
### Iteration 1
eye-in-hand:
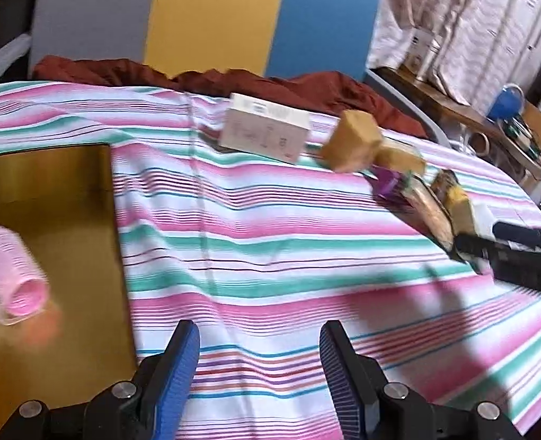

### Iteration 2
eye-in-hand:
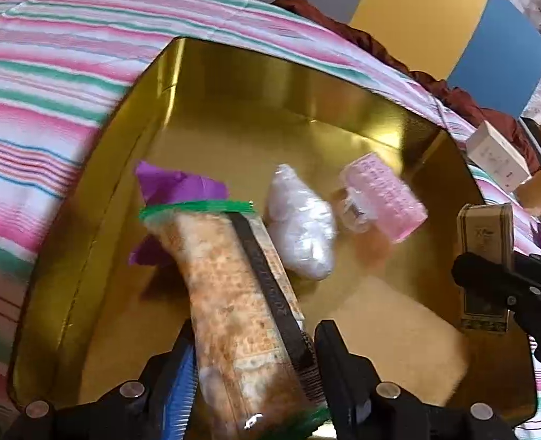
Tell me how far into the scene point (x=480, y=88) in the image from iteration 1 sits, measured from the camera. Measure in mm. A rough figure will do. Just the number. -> 1384

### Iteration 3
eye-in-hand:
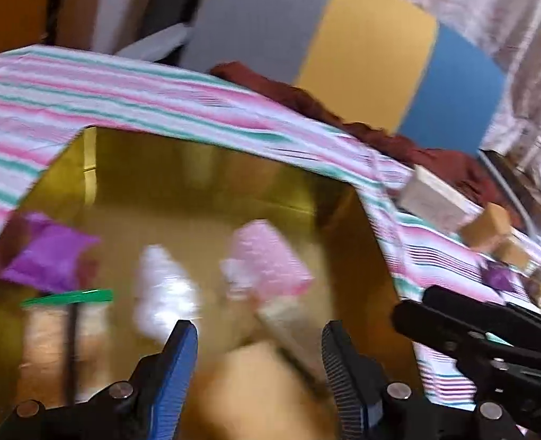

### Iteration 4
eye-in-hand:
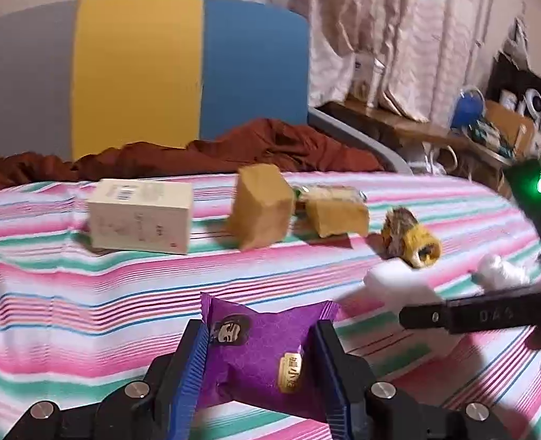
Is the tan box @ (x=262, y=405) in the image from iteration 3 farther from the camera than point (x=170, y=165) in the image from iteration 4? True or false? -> False
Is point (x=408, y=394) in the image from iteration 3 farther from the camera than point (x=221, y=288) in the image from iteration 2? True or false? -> False
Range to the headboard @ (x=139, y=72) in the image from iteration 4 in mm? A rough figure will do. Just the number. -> 792
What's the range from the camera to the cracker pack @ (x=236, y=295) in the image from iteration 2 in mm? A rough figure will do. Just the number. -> 108
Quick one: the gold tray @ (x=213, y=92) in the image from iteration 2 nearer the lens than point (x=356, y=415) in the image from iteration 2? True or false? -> False
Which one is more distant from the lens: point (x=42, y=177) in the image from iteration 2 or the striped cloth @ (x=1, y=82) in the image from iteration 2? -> striped cloth @ (x=1, y=82) in the image from iteration 2
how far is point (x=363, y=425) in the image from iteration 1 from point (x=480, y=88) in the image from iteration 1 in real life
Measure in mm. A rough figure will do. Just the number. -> 1882
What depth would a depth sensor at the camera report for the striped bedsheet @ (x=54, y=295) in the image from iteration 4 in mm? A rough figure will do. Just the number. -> 217
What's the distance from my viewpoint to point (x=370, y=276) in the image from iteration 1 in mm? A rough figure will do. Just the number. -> 281
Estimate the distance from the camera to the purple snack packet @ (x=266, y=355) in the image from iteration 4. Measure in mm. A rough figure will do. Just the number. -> 103
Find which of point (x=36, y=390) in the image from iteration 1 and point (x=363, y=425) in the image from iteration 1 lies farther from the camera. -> point (x=36, y=390) in the image from iteration 1
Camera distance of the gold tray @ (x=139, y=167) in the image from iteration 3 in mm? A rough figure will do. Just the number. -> 292
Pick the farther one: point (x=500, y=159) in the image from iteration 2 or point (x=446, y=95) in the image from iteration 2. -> point (x=446, y=95) in the image from iteration 2
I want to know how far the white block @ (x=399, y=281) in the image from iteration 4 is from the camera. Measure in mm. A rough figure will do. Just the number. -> 255
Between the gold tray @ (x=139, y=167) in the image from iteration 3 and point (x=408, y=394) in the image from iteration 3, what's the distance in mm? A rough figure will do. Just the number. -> 290
